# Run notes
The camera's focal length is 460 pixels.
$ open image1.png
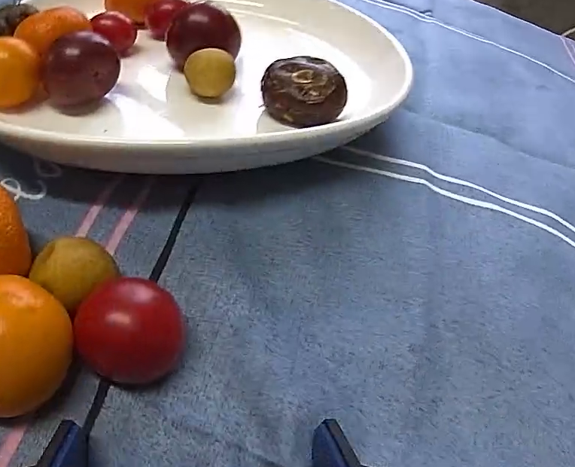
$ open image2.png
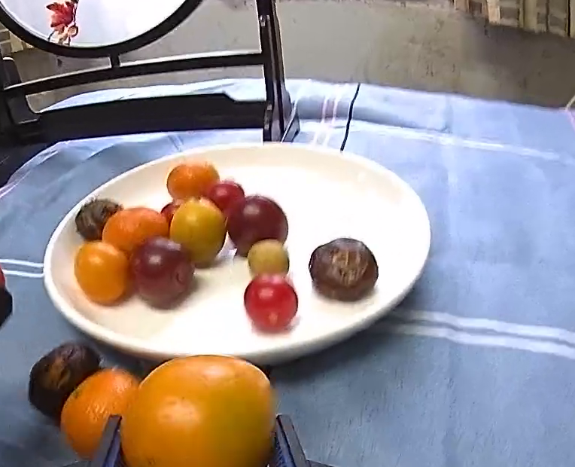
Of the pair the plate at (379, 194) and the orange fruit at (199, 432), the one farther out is the plate.
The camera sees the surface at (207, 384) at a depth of 9.9 cm.
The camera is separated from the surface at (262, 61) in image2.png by 42.9 cm.
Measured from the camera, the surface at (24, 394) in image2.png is 21.8 cm away.
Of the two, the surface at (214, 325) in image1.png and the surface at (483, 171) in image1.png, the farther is the surface at (483, 171) in image1.png.
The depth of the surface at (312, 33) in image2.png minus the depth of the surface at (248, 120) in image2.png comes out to 60.2 cm.
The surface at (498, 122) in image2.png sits 54.3 cm from the camera.
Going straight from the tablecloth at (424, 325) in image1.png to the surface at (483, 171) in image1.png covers 11.7 cm.
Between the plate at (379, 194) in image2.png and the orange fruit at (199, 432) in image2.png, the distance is 27.9 cm.
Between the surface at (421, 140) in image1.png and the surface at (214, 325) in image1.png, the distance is 16.1 cm.
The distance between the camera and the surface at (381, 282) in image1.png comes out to 16.4 cm.
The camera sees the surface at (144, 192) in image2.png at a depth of 37.8 cm.
